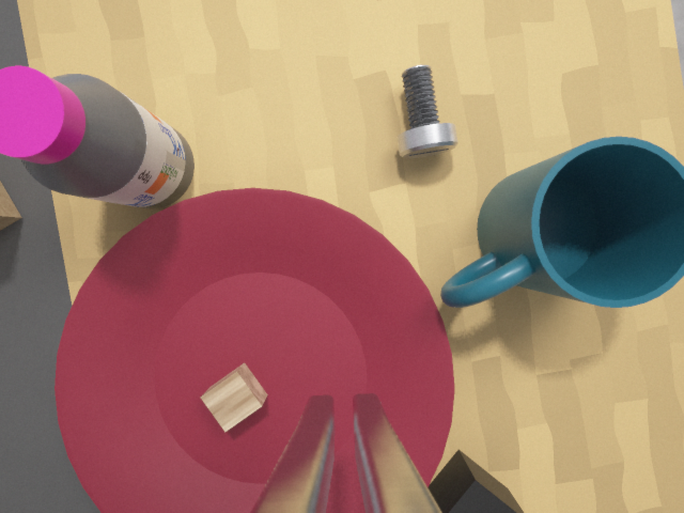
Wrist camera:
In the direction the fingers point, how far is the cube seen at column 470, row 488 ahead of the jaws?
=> about 69mm
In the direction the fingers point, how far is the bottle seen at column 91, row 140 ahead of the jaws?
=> about 19mm
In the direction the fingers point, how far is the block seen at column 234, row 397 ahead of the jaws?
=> about 84mm
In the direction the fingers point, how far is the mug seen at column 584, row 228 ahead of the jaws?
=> about 102mm
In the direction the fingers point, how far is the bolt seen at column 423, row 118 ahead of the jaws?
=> about 86mm
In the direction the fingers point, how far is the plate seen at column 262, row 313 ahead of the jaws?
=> about 103mm
